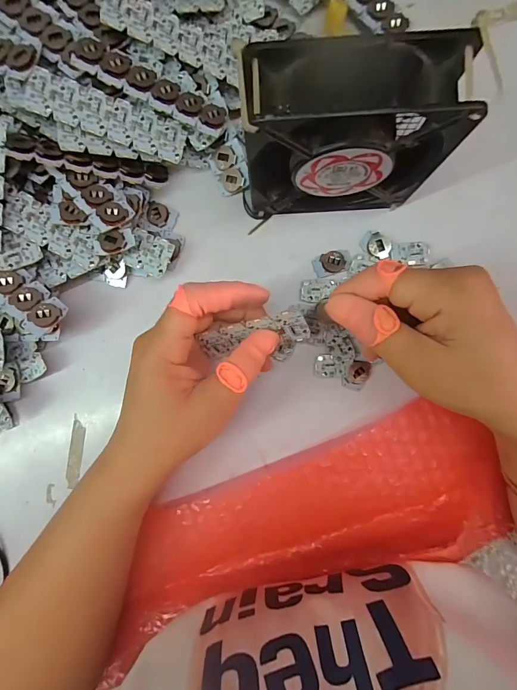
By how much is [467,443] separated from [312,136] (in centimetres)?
22.6

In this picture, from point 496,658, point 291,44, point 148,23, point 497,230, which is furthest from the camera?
point 497,230

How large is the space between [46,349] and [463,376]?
0.300 m

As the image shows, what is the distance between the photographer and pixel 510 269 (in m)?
0.280

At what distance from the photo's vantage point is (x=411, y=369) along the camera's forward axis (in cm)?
19.2

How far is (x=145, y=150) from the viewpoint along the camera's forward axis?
26.1cm

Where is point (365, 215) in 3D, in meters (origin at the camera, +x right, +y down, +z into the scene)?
(0.086, -0.104, 0.282)

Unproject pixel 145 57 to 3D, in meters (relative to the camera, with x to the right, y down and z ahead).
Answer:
(-0.082, -0.210, 0.256)

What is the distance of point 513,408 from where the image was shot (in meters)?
0.184

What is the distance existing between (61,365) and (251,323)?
0.581 feet

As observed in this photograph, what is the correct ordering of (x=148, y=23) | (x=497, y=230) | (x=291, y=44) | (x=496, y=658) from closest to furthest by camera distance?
(x=291, y=44)
(x=496, y=658)
(x=148, y=23)
(x=497, y=230)

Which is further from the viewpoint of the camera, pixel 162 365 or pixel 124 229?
pixel 124 229

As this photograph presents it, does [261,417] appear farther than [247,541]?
Yes

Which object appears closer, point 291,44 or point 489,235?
point 291,44

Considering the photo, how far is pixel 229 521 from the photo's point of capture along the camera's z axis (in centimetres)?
23.9

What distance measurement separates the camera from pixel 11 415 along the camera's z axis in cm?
28.6

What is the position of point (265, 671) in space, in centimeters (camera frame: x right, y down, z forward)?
(0.4, 16.5, 17.7)

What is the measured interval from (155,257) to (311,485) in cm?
20.3

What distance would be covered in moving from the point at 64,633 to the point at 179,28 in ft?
1.375

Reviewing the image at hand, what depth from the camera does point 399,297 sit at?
0.630 feet

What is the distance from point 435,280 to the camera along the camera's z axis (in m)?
0.183

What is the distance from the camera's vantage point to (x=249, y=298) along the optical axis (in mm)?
207

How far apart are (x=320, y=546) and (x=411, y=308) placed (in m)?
0.191
